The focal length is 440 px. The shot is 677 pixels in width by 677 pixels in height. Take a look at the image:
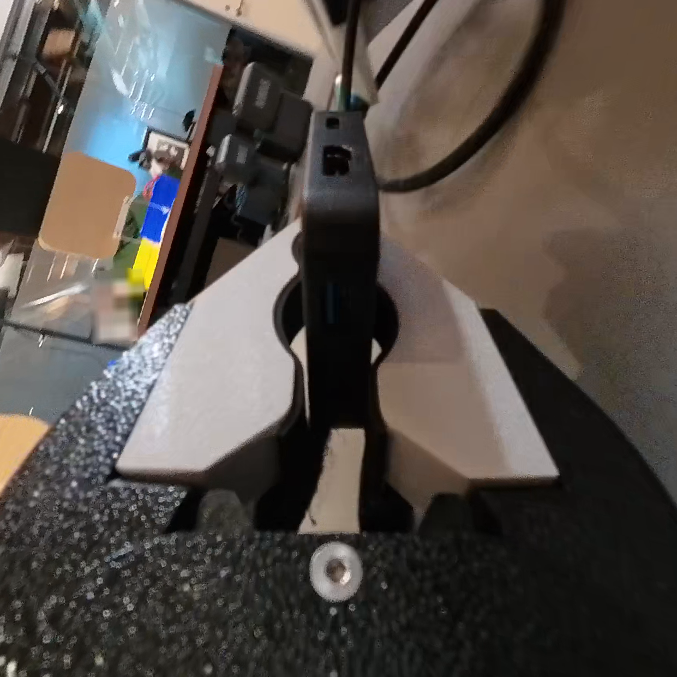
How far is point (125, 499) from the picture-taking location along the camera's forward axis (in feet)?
0.21

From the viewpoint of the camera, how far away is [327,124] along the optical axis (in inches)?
3.83

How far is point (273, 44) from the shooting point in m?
3.56

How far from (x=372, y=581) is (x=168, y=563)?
0.076 feet

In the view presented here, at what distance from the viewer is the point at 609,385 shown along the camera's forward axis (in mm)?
110

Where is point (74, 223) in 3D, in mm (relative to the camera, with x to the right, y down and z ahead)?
(-901, -401, 1424)

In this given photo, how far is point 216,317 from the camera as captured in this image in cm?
9.2

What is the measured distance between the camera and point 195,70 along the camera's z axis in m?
3.40

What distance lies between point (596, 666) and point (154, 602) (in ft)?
0.15

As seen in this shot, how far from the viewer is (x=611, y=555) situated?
0.200 feet

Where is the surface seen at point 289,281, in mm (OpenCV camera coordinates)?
(-12, -15, 102)

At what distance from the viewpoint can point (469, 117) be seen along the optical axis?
185 mm

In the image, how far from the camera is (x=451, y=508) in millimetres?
64

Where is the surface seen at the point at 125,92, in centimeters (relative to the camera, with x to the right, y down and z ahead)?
(-175.0, -202.5, 325.1)
